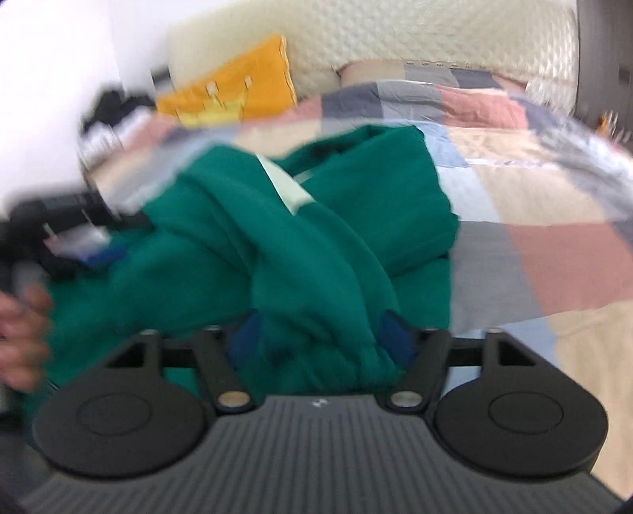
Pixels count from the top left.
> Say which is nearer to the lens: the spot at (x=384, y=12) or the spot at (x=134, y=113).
the spot at (x=384, y=12)
